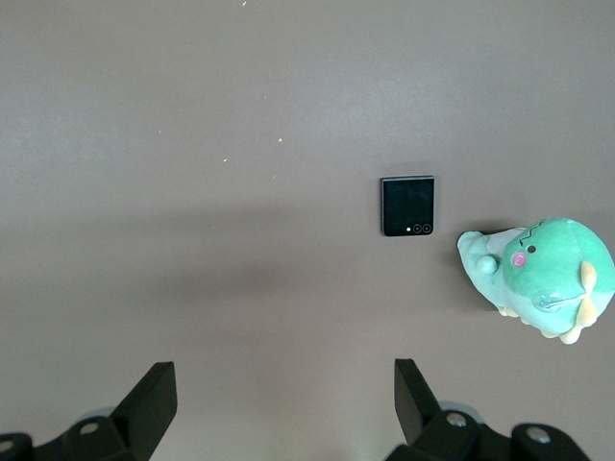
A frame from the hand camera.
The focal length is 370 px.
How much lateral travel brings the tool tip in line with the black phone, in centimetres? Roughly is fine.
15 cm right.

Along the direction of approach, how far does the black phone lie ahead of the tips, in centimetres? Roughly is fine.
~36 cm.

